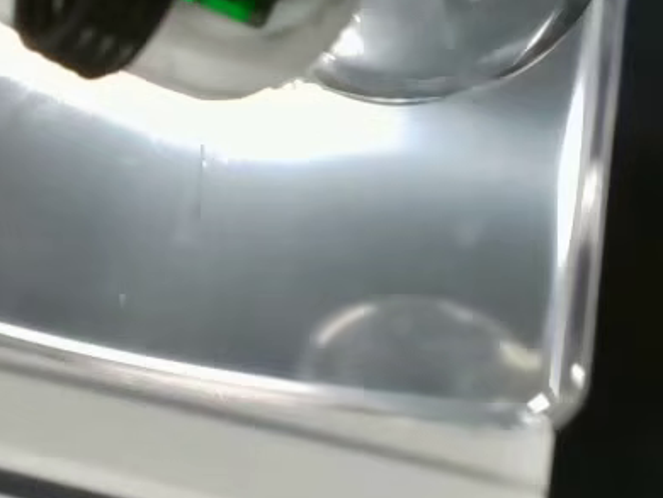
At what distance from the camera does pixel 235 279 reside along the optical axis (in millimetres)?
251

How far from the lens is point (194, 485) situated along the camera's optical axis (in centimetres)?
23.4

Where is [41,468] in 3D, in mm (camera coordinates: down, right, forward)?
(51, -67, 239)

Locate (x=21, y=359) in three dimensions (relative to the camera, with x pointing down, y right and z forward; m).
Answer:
(0.027, -0.076, 0.251)

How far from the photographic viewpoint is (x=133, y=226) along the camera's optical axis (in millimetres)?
259

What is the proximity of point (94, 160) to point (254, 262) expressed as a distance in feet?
0.175

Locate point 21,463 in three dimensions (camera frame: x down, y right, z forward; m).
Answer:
(0.050, -0.072, 0.240)

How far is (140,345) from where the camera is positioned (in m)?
0.243

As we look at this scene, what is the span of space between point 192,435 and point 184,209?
0.189 feet

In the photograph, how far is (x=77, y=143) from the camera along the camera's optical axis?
272mm

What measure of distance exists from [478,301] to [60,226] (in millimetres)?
105

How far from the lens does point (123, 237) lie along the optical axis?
258mm

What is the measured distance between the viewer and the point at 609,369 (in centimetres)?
29.2

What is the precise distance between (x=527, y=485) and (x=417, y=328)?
4.1 centimetres

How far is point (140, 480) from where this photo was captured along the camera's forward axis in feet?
0.774

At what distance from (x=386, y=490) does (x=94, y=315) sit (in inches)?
3.15

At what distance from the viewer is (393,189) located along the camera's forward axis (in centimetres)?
26.1

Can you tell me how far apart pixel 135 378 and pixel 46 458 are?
0.089 feet
